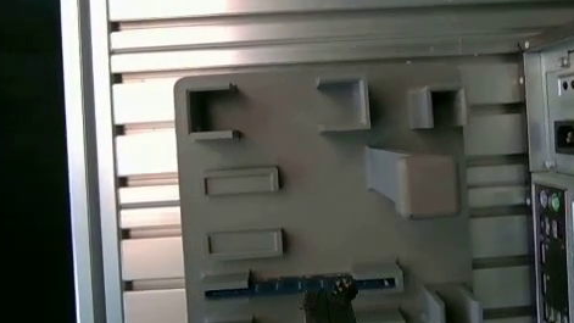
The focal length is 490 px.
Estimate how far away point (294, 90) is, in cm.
36.6
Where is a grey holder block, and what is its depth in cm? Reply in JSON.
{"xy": [417, 181], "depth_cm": 22.7}
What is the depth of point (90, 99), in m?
0.371
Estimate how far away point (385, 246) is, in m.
0.366
